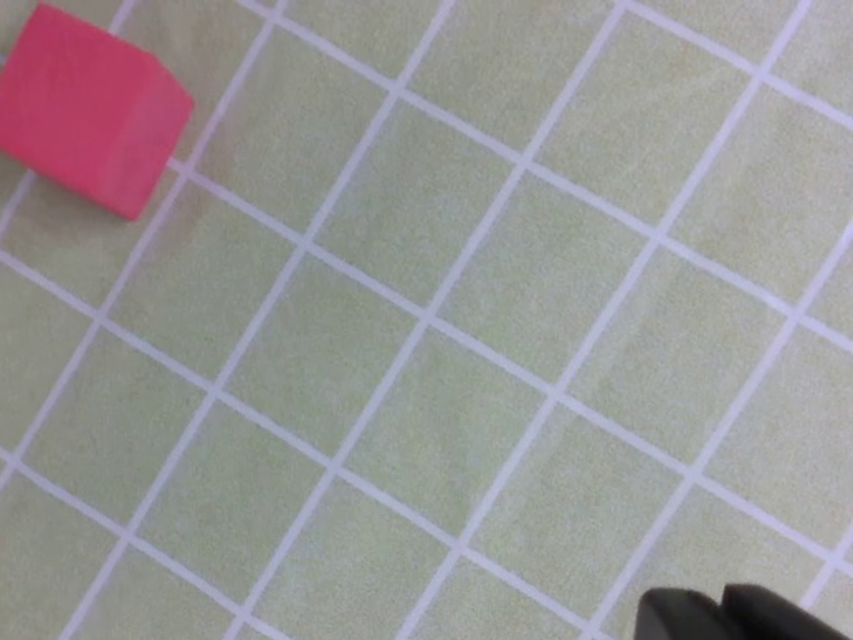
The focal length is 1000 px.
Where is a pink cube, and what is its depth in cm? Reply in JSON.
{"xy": [86, 108], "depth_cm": 24.5}
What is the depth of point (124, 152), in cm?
24.9
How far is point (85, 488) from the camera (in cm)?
28.1
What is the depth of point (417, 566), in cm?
26.4
